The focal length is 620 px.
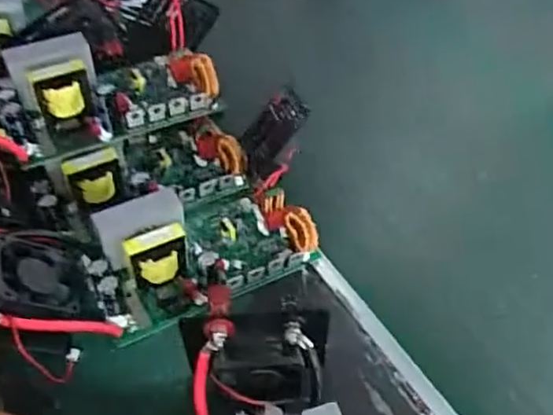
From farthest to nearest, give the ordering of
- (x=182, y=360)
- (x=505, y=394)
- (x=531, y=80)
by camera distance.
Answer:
(x=505, y=394)
(x=531, y=80)
(x=182, y=360)

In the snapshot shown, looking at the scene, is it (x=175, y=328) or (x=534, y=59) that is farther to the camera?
(x=534, y=59)

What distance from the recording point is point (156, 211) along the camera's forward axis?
0.508 meters

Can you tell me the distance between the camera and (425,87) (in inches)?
42.23

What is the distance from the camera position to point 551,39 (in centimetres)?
107.3

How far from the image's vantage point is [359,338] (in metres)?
0.503

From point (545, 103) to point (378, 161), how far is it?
0.313 meters

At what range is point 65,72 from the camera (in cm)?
55.7

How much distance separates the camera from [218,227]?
57.0 cm

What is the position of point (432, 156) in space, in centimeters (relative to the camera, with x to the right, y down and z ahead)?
(28.6, -9.4, 114.2)

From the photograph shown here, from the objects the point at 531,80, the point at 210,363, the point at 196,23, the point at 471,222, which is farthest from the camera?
the point at 471,222

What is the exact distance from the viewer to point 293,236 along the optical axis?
542 millimetres

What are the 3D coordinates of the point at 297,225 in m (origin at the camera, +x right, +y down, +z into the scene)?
(0.019, 0.016, 0.537)

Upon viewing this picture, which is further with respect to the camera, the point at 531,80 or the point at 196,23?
the point at 531,80

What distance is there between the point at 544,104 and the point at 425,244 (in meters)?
0.359

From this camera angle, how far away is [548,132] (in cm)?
110.6

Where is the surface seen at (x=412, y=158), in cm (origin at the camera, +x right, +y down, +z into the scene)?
(25.7, -9.2, 117.3)

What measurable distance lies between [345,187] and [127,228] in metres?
0.797

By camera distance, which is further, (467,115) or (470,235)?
(470,235)

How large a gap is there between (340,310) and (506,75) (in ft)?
2.250

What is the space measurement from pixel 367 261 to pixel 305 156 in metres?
0.268

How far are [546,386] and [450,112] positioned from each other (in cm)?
81.2

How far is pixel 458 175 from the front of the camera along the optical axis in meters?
1.158
